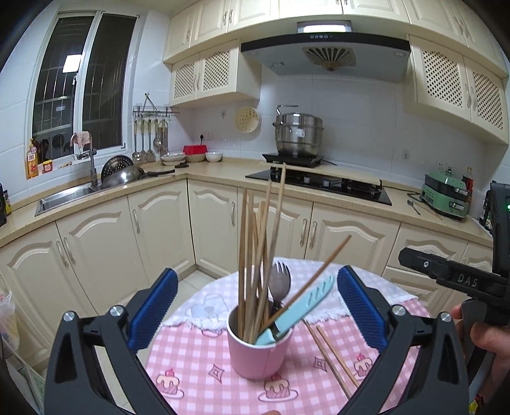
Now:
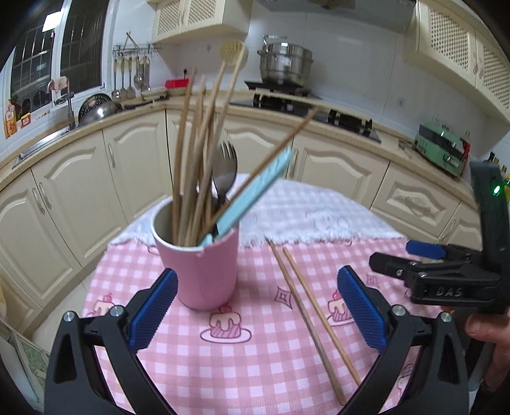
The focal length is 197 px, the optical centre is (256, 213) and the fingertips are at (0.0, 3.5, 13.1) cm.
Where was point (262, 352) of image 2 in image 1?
[307, 404]
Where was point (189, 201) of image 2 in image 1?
[253, 306]
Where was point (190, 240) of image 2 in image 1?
[253, 334]
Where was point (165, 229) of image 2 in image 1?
[234, 326]
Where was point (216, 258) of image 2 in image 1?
[280, 349]
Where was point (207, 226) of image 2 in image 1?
[266, 323]
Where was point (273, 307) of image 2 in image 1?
[313, 372]
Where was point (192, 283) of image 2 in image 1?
[258, 365]
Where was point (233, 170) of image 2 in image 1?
[287, 284]
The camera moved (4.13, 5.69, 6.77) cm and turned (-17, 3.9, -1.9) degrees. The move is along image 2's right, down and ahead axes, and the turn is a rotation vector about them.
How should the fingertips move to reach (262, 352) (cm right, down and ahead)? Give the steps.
Same point in image 1: (307, 404)
Lens distortion: too large to triangulate
Depth ≈ 17.0 cm
Right of the camera ≈ 0.6 cm
Down from the camera ≈ 14.6 cm
From the fingertips = (right, down, depth) - fingertips = (0.6, 14.6, 17.0) - (0.0, 3.5, 13.1) = (0.6, 11.1, 3.9) cm
Would the fingertips close on that exact spot? no
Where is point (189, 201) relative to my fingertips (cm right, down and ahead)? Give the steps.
Same point in image 1: (253, 306)
Lens distortion: small
With the camera's turn undone = (253, 306) rotated by (17, -3.9, 1.9) degrees = (238, 241)
Shift in x = 238 - 189 = 49 px
Pixels from centre = 238 - 256 = -18 px
Depth = (focal length × move right - pixels from centre × move ahead) / shift = (197 × 4.13 - (-18) × 6.77) / 49 = (813.61 - (-121.86)) / 49 = 935.47 / 49 = 19.1 cm
Right of the camera ≈ -6.8 cm
Down from the camera ≈ -1.2 cm
From the fingertips = (right, down, depth) - fingertips = (-6.8, -1.2, 19.1) - (0.0, 3.5, 13.1) = (-6.8, -4.7, 6.0) cm
Would the fingertips close on that exact spot? no
